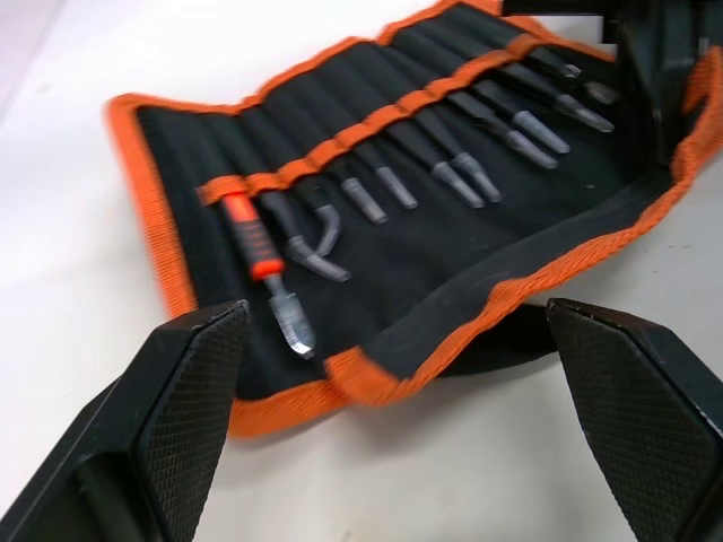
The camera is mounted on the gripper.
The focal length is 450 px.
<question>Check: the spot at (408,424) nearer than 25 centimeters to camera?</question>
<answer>Yes</answer>
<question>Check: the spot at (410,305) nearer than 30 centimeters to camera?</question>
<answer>Yes</answer>
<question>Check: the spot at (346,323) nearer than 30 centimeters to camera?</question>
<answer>Yes</answer>
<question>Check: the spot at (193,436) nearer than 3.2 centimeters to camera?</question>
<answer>No</answer>
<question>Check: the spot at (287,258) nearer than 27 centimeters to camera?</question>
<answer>Yes</answer>
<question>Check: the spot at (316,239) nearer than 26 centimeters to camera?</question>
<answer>Yes</answer>
